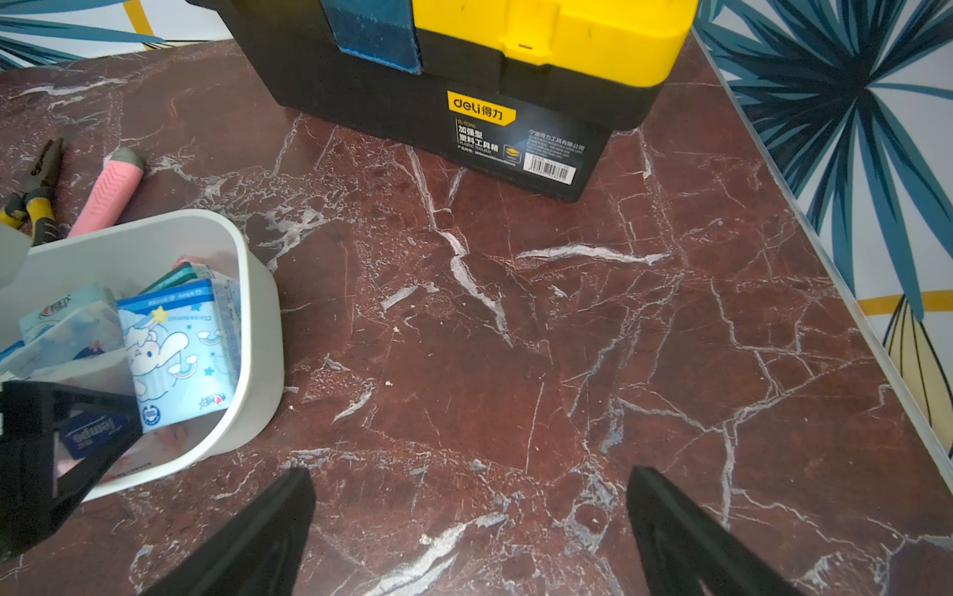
Q1. displacement to the yellow-lidded toolbox at (515, 30), fingertip origin, gripper axes
A1. 24 mm to the right, 126 mm up, 161 mm forward.

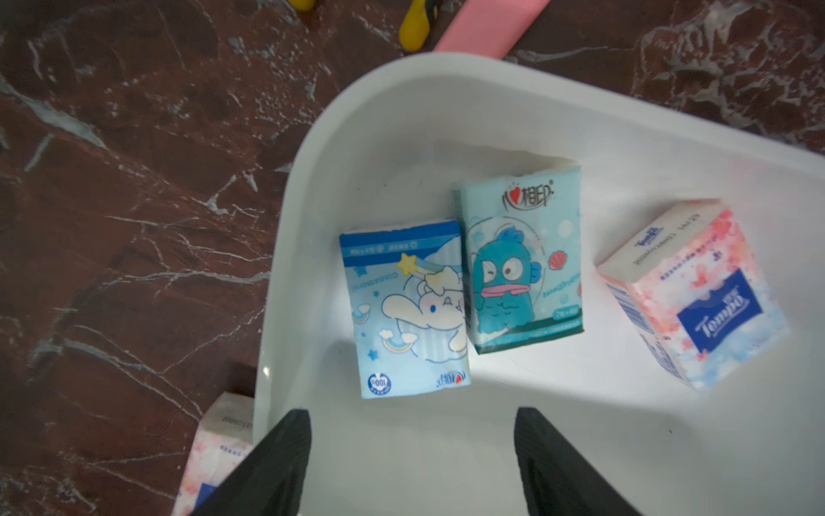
Q2. displacement to the light blue packet at (406, 311), fingertip origin, gripper axes
A2. 2 mm to the left, 12 mm up, 39 mm forward.

